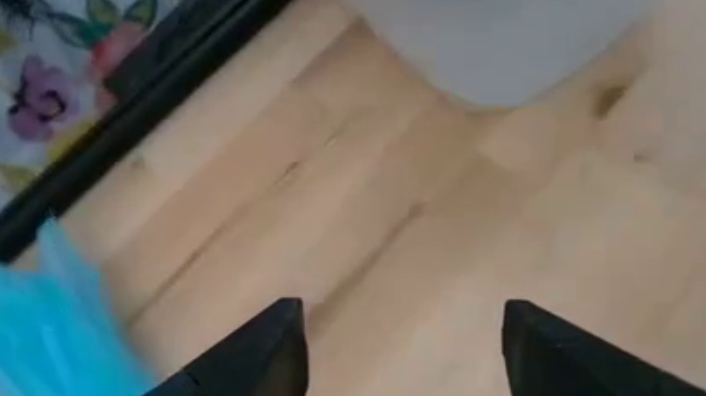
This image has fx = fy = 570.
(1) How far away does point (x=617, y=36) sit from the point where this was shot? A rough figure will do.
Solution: 13 in
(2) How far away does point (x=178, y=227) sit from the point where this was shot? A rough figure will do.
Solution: 14 in
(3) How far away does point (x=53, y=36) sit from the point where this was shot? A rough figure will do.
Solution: 43 in
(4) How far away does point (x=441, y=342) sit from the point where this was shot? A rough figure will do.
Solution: 11 in
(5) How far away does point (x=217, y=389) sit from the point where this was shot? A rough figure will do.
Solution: 3 in
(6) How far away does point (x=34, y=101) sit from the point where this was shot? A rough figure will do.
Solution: 45 in
